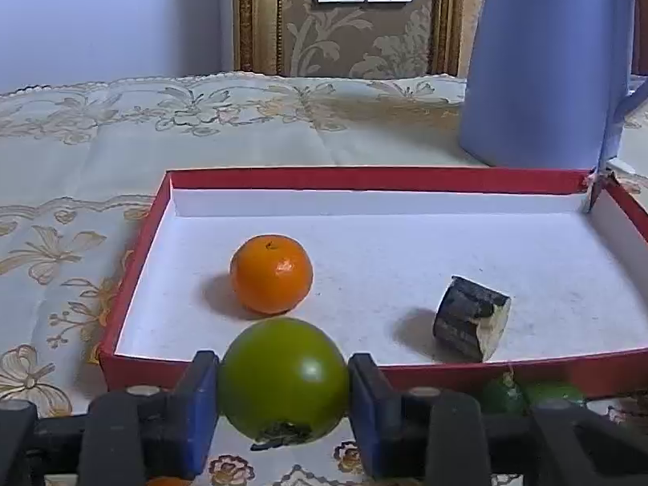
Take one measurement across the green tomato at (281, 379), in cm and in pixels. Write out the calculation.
Physical size ≈ 3.0 cm
Edge pixels: (272, 317), (292, 444)
Size in pixels = sqrt((292 - 272)^2 + (444 - 317)^2) = 129 px
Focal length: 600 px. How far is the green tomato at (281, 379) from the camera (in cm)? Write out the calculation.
Distance from the camera = focal length * physical size / size in pixels = 600 * 3.0 / 129 = 14.0 cm
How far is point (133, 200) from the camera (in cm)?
43.3
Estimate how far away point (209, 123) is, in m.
0.563
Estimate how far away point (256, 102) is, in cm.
62.5
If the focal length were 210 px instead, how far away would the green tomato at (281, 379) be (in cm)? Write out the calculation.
Distance from the camera = focal length * physical size / size in pixels = 210 * 3.0 / 129 = 4.9 cm
